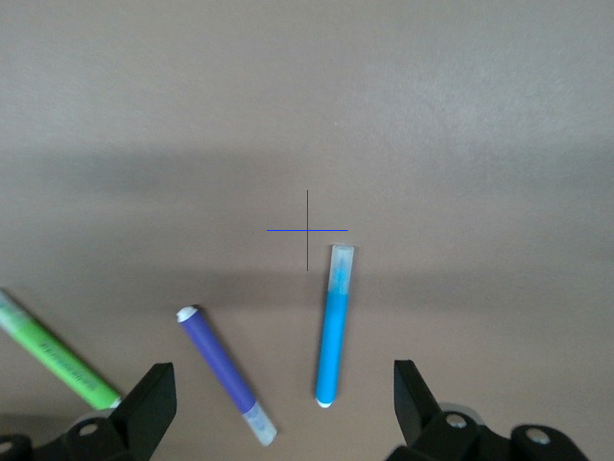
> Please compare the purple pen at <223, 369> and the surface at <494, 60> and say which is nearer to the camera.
the surface at <494, 60>
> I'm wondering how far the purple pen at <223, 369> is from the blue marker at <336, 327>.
9.4 cm
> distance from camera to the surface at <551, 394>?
30.6 cm
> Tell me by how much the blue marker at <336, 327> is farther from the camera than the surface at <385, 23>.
3.8 cm
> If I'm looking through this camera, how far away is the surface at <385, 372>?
30.1 cm
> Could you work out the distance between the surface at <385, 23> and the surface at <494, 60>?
7.7 cm
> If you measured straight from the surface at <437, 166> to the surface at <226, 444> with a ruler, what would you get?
28.6 cm
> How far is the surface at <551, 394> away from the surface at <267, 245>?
26.6 cm
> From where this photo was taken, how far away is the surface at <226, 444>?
31.7 cm
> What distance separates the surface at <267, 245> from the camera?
27.5 cm
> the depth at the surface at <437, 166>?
26.2 cm
